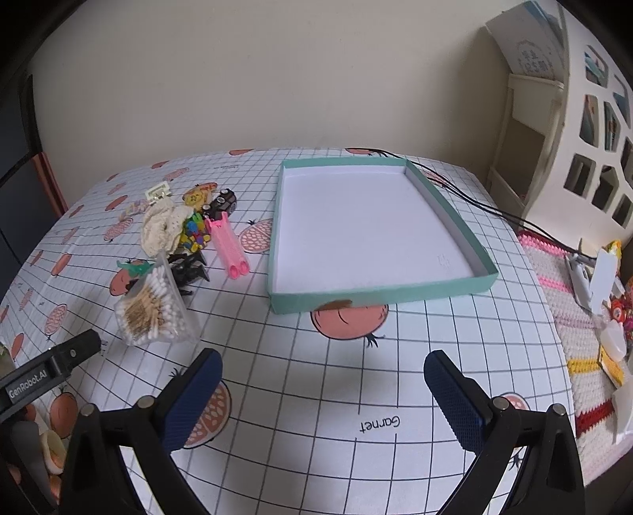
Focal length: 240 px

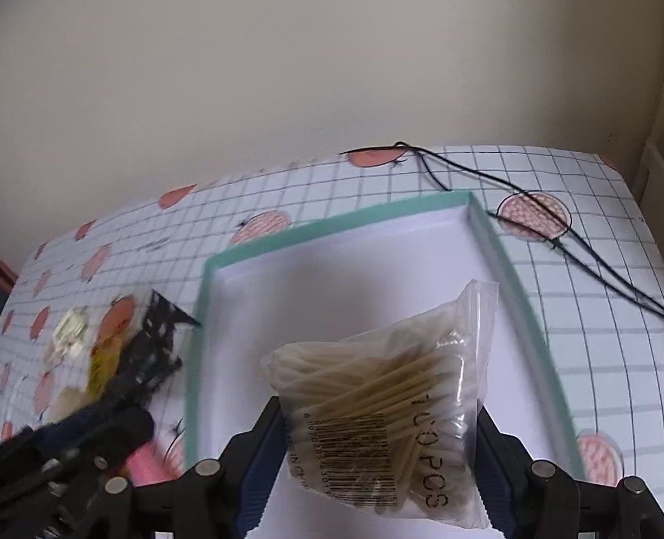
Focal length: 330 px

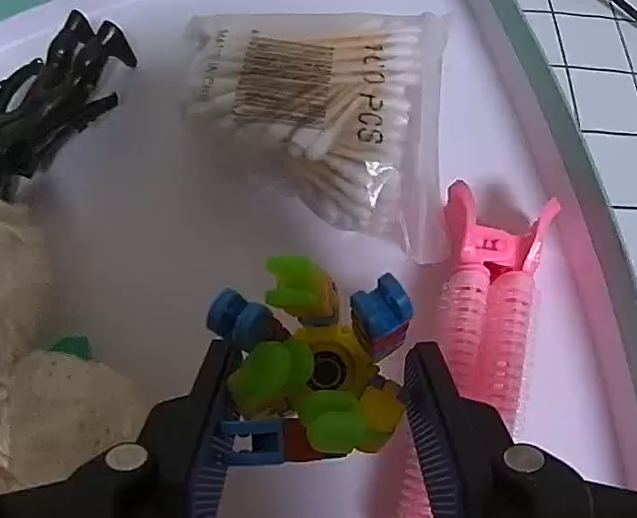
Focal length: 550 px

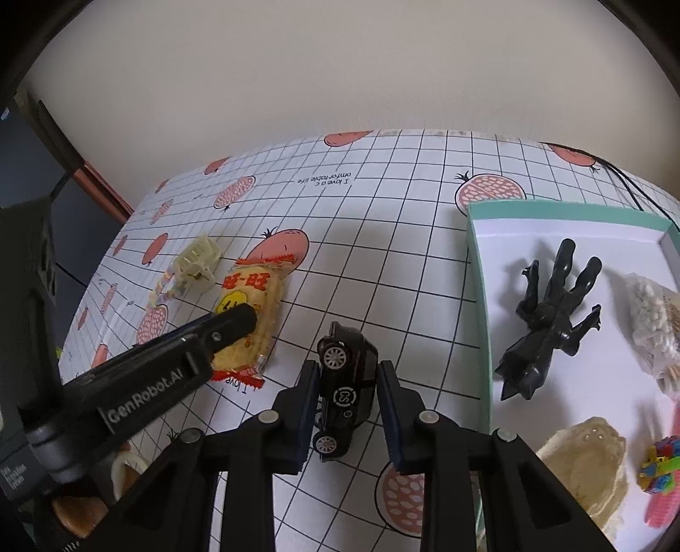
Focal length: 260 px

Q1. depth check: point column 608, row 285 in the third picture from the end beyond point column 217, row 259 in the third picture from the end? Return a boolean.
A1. false

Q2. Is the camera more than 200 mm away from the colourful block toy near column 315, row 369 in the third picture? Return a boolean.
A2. false

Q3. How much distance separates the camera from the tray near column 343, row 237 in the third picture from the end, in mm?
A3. The depth is 270 mm.

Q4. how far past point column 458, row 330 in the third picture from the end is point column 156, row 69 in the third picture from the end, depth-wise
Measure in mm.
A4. By about 238 mm.

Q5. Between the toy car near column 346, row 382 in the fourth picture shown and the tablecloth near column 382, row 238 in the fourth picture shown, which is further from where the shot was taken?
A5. The tablecloth is further.

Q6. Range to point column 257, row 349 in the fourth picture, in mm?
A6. Roughly 153 mm.

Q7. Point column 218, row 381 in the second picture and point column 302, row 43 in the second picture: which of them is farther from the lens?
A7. My answer is point column 302, row 43 in the second picture.

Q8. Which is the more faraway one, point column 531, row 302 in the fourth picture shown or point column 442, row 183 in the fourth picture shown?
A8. The more distant is point column 442, row 183 in the fourth picture shown.

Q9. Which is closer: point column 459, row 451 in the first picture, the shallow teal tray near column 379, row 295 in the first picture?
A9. The nearer one is point column 459, row 451 in the first picture.

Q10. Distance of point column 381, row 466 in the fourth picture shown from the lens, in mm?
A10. It's 121 mm away.

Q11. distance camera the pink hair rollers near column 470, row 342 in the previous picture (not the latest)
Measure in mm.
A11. Estimated at 132 mm.

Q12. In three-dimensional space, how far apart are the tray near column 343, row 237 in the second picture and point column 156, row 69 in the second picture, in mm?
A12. Straight line: 340 mm.

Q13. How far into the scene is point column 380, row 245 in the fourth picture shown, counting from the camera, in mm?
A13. It's roughly 194 mm from the lens.

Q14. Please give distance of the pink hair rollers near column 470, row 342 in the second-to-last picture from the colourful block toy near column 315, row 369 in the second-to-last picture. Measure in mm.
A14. Best guess: 47 mm.

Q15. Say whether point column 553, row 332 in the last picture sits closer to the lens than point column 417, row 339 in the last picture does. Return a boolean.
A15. true

